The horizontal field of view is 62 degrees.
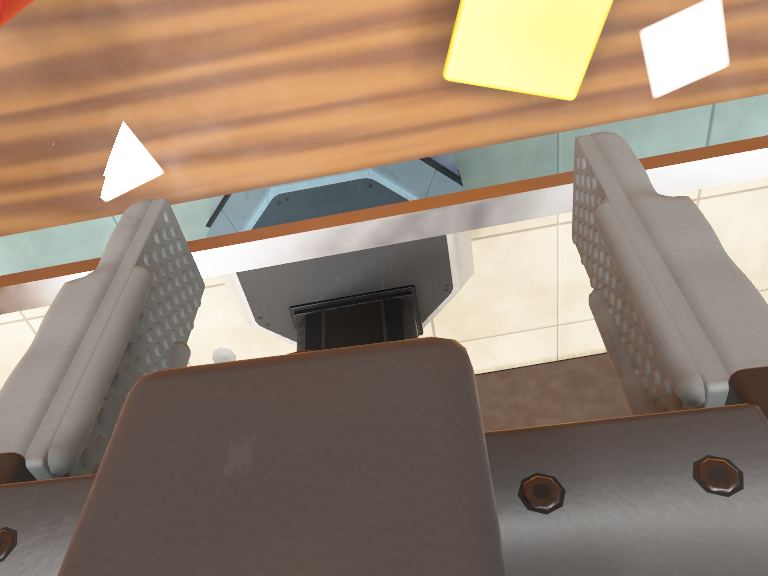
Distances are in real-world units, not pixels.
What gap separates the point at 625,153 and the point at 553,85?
301mm

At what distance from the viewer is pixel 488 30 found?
38.7cm

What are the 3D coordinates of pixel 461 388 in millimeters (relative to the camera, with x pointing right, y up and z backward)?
(6, -8, -52)

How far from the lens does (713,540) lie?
0.199 feet

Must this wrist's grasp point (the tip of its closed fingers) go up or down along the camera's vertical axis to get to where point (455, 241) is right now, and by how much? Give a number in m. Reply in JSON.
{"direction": "up", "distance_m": 0.069}

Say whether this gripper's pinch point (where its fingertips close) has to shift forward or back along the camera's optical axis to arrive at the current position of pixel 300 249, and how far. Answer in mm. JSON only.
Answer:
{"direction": "forward", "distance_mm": 313}

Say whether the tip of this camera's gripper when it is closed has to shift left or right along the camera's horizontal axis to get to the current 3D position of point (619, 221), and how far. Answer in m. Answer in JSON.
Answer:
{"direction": "right", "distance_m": 0.045}

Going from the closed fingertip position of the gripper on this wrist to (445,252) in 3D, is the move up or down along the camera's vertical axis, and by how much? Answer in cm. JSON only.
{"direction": "up", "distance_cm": 4.9}

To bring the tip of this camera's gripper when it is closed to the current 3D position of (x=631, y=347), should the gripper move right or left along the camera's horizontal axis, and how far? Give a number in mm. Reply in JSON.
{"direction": "right", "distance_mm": 48}

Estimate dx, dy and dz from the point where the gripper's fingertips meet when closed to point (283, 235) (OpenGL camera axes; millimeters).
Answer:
(-70, 20, -305)

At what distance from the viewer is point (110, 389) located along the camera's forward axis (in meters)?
0.115

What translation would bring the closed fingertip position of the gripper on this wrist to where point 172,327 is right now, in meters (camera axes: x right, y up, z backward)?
(-0.046, -0.026, 0.011)

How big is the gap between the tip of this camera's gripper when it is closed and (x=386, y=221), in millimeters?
304

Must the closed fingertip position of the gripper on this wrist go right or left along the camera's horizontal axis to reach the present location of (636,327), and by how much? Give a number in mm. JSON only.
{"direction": "right", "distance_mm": 48}

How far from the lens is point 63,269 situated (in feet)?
1.565

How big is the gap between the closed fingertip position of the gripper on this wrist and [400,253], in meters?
1.035

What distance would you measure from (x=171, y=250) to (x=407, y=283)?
3.577 ft

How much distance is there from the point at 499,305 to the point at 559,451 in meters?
1.575

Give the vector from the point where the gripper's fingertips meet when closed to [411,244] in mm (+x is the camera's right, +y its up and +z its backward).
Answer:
(53, 62, -1022)

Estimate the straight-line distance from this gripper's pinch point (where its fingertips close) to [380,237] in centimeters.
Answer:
31.1
